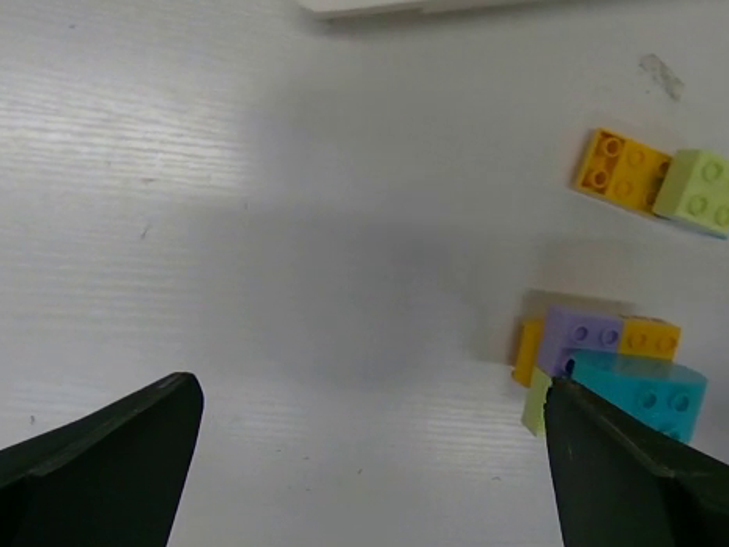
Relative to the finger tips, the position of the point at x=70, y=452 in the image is lower.
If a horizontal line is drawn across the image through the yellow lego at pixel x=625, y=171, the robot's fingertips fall below it.
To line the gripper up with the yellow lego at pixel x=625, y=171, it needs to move 4.9 in right.
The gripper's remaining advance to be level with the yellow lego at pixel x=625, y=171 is 6.9 in.
